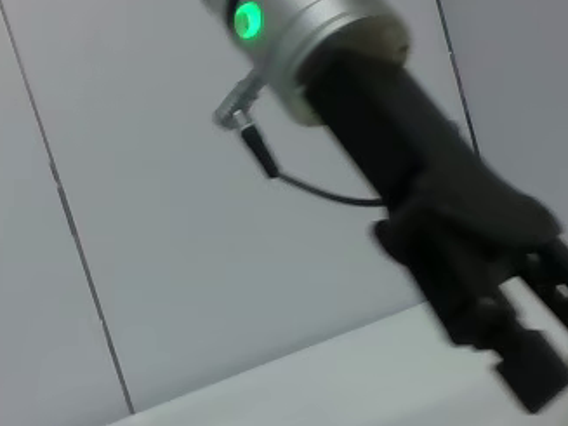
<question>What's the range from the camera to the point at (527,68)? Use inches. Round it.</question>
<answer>I'd say 37 inches.</answer>
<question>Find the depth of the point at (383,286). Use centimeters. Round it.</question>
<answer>Approximately 103 centimeters.</answer>
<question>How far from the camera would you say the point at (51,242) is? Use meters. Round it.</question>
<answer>It's 0.93 meters away.</answer>
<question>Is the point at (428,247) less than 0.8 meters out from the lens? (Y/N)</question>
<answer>Y.</answer>
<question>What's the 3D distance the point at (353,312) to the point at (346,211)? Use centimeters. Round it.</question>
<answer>10 centimeters or so.</answer>
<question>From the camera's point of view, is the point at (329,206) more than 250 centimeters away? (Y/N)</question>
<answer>N.</answer>
